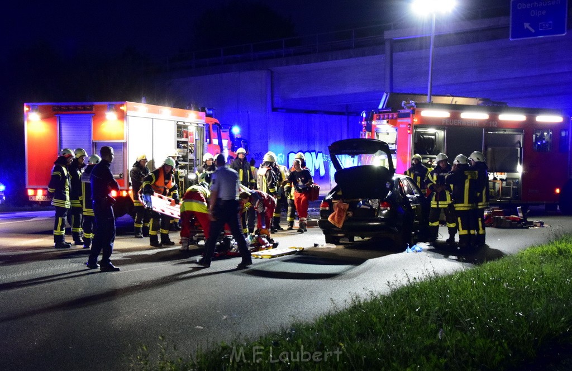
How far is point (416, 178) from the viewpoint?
1445 centimetres

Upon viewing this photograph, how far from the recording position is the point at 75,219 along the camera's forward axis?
39.0 ft

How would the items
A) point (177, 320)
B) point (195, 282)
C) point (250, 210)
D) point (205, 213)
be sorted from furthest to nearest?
1. point (250, 210)
2. point (205, 213)
3. point (195, 282)
4. point (177, 320)

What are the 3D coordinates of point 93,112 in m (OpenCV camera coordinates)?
(-4.56, -1.72, 14.55)

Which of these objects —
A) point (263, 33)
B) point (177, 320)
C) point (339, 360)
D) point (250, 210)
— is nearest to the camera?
point (339, 360)

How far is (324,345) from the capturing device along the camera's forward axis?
4879 mm

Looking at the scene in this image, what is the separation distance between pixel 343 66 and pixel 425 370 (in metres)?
27.4

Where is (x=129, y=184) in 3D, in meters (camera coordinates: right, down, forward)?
(-3.65, -0.02, 14.34)

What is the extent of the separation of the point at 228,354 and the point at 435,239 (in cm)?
898

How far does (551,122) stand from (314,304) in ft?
47.8

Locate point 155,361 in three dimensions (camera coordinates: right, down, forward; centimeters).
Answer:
(-104, 140, 492)

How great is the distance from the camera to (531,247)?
10.6 meters

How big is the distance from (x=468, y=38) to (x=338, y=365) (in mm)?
24539

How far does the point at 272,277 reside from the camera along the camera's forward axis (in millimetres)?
8617

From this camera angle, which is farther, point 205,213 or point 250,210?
point 250,210

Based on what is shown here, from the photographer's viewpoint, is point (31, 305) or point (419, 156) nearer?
point (31, 305)

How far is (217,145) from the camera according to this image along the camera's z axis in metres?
17.9

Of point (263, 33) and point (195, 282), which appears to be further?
point (263, 33)

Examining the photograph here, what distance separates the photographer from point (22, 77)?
3297 centimetres

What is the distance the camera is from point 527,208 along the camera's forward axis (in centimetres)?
1856

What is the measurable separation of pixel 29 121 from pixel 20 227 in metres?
2.58

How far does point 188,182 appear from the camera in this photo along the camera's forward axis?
54.4 ft

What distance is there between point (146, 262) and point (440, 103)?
12.2m
